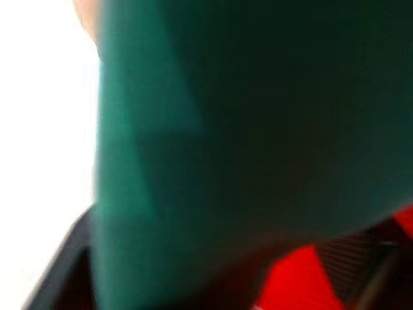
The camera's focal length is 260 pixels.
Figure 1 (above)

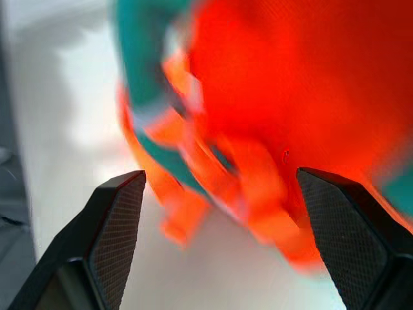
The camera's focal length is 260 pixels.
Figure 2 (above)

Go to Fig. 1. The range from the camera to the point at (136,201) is 61 millimeters.
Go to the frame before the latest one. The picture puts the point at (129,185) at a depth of 64 millimeters.
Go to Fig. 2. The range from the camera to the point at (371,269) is 62 millimeters.
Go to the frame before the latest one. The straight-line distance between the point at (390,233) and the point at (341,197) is 20 millimeters.
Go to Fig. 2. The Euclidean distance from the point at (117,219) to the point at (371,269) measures 67 millimeters.
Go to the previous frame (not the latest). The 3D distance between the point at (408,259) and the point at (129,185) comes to 67 millimeters.
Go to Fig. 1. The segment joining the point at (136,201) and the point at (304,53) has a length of 48 millimeters.
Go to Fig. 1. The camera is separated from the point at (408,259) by 57 millimeters.
